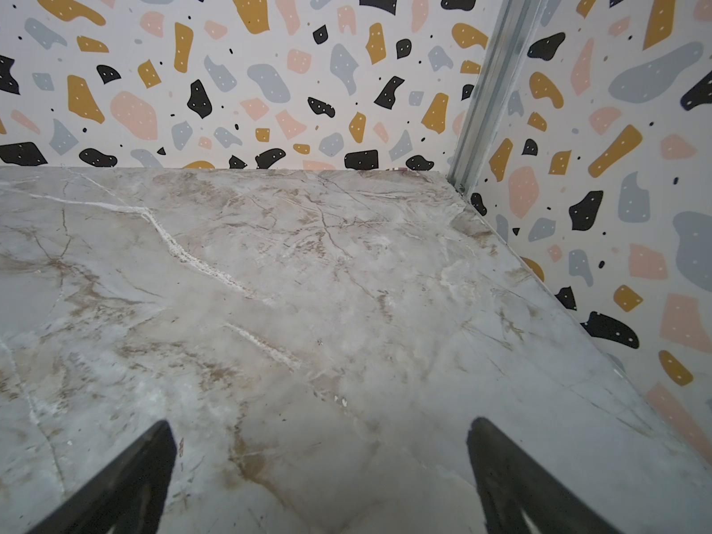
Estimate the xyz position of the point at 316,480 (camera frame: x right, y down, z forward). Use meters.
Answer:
(-0.022, 0.109, 0.163)

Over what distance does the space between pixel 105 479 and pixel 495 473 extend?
0.098 metres

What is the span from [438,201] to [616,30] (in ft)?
0.724

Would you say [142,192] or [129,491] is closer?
[129,491]

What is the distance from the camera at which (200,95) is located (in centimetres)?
38.9

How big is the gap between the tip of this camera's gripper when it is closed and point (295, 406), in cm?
10.5

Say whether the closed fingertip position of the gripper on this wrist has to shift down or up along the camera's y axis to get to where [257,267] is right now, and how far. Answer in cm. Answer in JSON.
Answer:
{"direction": "up", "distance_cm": 5.0}

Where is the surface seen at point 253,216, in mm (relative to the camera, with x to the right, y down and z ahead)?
(-121, -56, 341)

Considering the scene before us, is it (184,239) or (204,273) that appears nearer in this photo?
(204,273)

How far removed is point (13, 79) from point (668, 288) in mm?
739

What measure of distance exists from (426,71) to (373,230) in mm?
249

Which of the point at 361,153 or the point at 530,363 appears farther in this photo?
the point at 361,153

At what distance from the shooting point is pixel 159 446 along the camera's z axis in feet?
0.265

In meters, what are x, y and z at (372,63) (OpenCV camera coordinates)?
(0.021, -0.262, 0.415)

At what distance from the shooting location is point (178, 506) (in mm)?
143

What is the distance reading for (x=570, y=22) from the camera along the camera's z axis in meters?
0.364

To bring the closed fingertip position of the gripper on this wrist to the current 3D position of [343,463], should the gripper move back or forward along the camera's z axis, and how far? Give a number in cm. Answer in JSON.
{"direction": "forward", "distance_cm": 7.8}

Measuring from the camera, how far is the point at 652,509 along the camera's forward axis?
0.185 m

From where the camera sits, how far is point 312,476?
164 millimetres

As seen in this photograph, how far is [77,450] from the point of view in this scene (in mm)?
151

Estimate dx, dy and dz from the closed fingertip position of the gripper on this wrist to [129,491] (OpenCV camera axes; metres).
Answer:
(-0.043, 0.001, -0.027)

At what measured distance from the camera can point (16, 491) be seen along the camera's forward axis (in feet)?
0.439

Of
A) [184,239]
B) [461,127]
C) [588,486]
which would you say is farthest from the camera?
[461,127]

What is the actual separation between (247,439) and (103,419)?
0.088 meters

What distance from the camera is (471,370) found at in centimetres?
23.2

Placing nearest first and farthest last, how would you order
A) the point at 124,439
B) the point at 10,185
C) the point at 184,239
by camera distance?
the point at 124,439, the point at 184,239, the point at 10,185

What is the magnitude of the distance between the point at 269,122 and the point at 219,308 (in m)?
0.301
